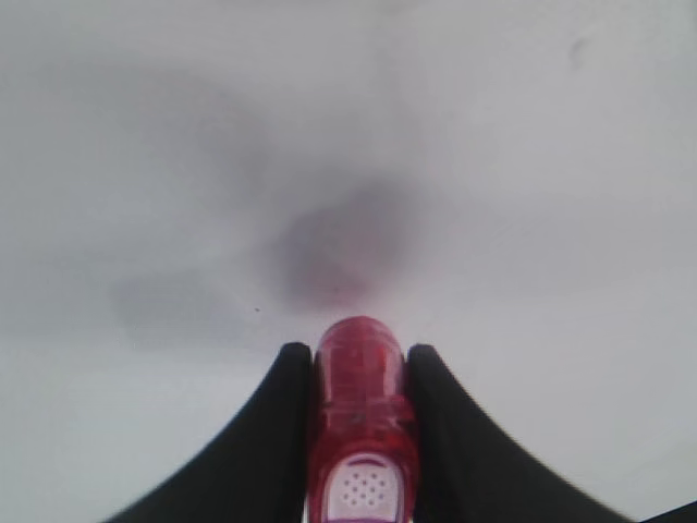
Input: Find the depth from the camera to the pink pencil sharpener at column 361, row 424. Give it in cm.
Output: 8.6 cm
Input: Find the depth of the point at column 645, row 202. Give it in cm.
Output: 11.8 cm
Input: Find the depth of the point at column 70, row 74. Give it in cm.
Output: 8.9 cm
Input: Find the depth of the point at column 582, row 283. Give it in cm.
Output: 13.0 cm
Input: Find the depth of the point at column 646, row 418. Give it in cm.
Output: 16.5 cm
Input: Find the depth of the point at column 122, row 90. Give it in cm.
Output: 9.2 cm
